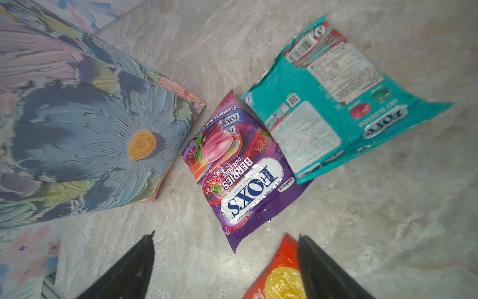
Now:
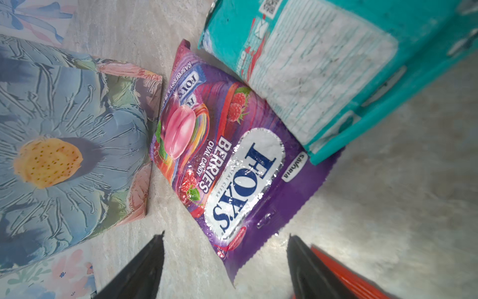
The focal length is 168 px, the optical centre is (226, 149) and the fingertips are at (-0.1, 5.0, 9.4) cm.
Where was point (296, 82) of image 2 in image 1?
[297, 141]
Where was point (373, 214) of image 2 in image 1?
[321, 217]
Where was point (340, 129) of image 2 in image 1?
[313, 170]
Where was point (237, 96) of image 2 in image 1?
[262, 136]
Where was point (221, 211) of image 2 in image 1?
[235, 203]
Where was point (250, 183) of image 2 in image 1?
[258, 188]
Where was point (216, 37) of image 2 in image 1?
[257, 100]
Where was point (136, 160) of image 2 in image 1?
[173, 156]
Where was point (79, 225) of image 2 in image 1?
[128, 193]
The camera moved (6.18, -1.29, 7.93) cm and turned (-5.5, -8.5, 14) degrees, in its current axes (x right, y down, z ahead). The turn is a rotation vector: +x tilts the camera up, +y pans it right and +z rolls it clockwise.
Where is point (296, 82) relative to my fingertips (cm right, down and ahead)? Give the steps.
In image 1: (297, 141)
Lens distortion: small
Without the rotation = (297, 141) rotated by (5.5, 8.5, -14) degrees = (323, 102)
Shift in x = 323 - 296 = 27 px
Pixels from centre = 323 - 226 = 97 px
Depth = (focal length · move right - pixels from centre · move ahead) / shift = (168 · 6.18 - 97 · 7.93) / 27 = (1038.24 - 769.21) / 27 = 269.03 / 27 = 10.0 cm
Right of the camera ≈ 4.2 cm
Down from the camera ≈ -3.8 cm
Offset = (right, down, depth) - fingertips = (4.2, -3.8, 10.0) - (-0.1, 5.0, 9.4) = (4.3, -8.8, 0.6) cm
If I closed now, would that point be between the fingertips? no
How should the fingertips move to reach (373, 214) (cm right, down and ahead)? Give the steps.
In image 1: (321, 217)
Lens distortion: small, but non-square pixels can throw off triangulation
Depth by eye ≈ 10.2 cm
Right of the camera ≈ 9.0 cm
Down from the camera ≈ 3.7 cm
Offset = (right, down, depth) - fingertips = (9.0, 3.7, 10.2) - (-0.1, 5.0, 9.4) = (9.1, -1.3, 0.8) cm
If I closed now, would that point be between the fingertips? no
